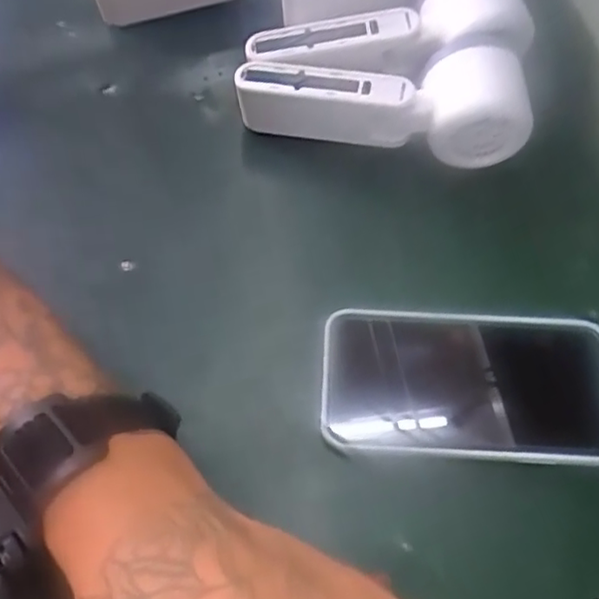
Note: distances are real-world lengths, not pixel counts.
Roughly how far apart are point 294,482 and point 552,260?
0.183 m

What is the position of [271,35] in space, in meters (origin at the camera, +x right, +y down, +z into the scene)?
(-0.016, -0.151, 0.363)

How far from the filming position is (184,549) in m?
0.206

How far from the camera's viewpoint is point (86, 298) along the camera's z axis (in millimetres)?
333

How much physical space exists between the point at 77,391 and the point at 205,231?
0.452 feet

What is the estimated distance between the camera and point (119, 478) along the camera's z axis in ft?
0.729

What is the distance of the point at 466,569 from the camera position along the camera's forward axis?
0.294m

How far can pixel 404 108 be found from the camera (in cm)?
34.9

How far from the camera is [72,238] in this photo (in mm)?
354

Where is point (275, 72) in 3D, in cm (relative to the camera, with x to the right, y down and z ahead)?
(-1.3, -12.6, 35.4)

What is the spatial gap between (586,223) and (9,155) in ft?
1.104

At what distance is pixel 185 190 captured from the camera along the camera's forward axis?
1.195 ft

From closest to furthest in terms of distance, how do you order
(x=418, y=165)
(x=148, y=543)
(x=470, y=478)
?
1. (x=148, y=543)
2. (x=470, y=478)
3. (x=418, y=165)

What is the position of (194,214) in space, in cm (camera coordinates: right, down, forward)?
(-5.9, -4.8, 36.1)

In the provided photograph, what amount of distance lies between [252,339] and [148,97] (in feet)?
0.562

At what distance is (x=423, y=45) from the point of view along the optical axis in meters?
0.369

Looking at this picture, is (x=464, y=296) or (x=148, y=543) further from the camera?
(x=464, y=296)

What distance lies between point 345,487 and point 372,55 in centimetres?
23.8

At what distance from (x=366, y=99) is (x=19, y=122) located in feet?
0.690

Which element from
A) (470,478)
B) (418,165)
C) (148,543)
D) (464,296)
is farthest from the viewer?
(418,165)

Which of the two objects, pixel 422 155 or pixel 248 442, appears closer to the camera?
pixel 248 442

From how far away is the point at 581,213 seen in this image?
0.361 m
